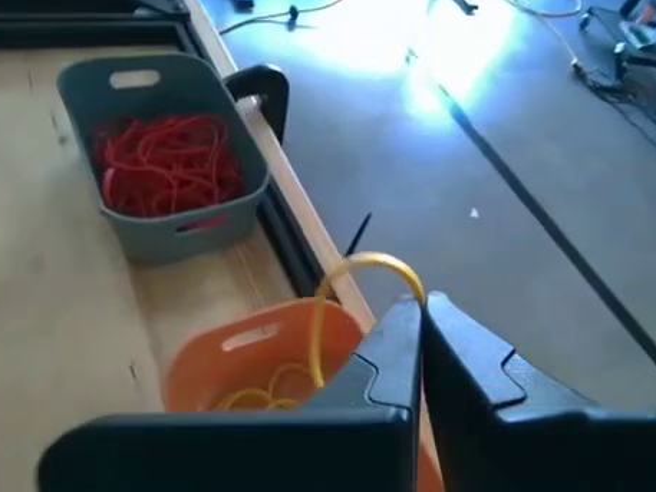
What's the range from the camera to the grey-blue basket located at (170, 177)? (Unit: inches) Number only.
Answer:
12.2
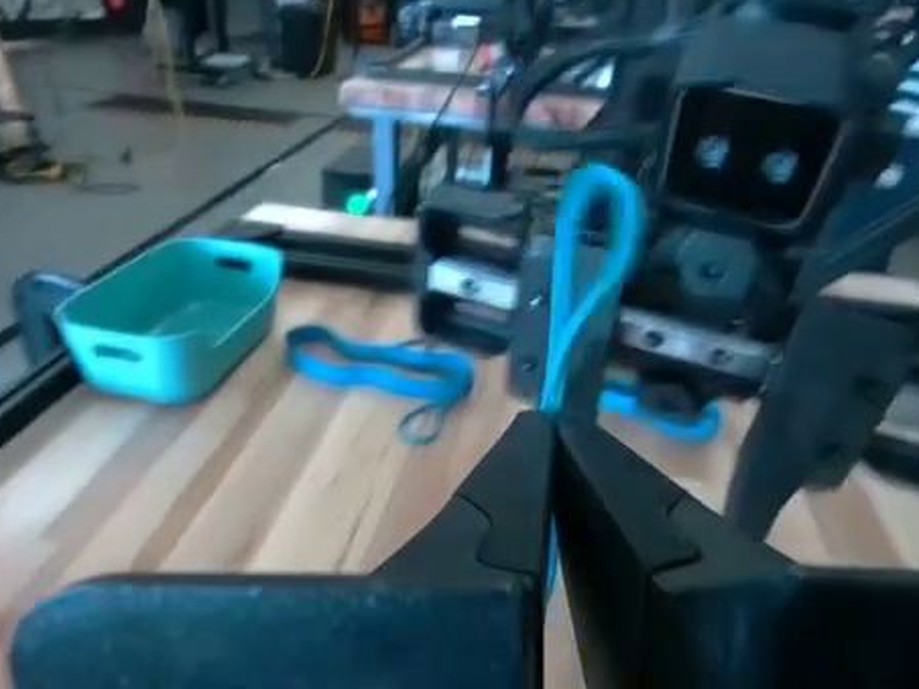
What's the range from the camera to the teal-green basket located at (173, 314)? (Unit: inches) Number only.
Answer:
21.1
